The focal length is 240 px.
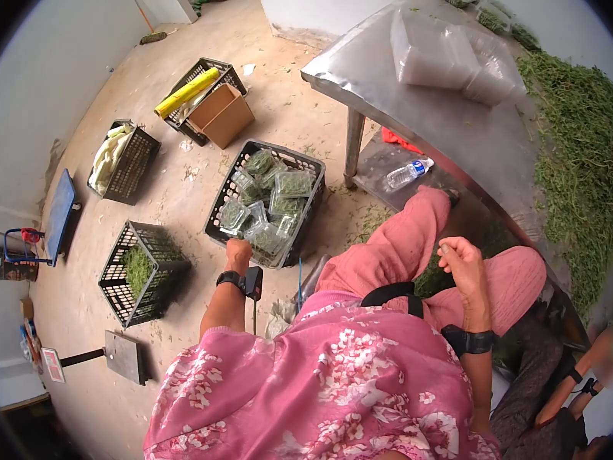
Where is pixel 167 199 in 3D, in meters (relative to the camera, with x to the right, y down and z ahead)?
(-0.847, -0.194, 1.251)

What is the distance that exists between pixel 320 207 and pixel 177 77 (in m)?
1.536

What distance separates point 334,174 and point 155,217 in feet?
3.576

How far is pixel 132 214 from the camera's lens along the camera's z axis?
1284mm

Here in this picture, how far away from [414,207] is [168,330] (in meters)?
1.449

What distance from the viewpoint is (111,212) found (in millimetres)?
1321

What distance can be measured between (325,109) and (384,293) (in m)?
1.111

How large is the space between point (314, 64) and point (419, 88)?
19.2cm

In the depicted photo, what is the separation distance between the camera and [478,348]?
257 millimetres

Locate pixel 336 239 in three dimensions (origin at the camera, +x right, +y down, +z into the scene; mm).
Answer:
(139, 43, 1072)

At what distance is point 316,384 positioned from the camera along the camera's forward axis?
0.177 meters

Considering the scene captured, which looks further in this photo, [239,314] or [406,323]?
[239,314]

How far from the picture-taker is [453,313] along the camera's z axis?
358mm

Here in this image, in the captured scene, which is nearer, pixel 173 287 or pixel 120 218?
pixel 173 287

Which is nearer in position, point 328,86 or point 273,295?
point 328,86

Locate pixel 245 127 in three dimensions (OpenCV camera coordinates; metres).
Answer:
(-0.348, -0.585, 1.221)

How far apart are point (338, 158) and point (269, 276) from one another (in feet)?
2.227

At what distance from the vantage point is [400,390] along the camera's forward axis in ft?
0.594

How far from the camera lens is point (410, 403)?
173 mm

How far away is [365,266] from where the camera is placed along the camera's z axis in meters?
0.392

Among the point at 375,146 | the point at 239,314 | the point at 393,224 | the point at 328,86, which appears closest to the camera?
the point at 328,86

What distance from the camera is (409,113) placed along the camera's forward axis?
31.6 centimetres

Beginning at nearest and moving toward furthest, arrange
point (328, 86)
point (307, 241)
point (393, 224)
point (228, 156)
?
point (328, 86), point (393, 224), point (307, 241), point (228, 156)
